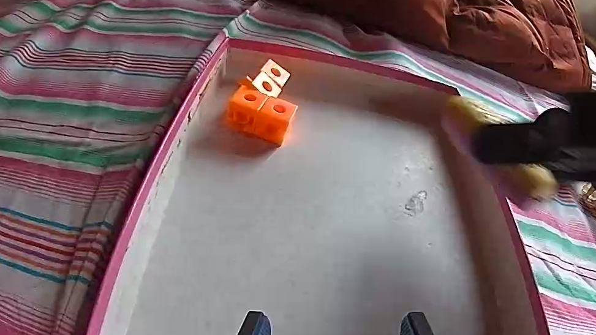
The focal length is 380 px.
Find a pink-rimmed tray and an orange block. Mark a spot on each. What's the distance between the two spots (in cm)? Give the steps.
Pink-rimmed tray: pixel (358, 225), depth ≈ 20.4 cm
Orange block: pixel (276, 114), depth ≈ 21.5 cm
Difference across the image ≈ 8.1 cm
Depth difference = 21.5 - 20.4 = 1.1 cm
Distance = √(difference across the image² + depth difference²) = √(8.1² + 1.1²) = 8.2 cm
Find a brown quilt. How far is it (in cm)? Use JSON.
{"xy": [508, 15], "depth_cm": 41.3}
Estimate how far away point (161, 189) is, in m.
0.17
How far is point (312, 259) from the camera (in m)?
0.18
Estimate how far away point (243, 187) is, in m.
0.20
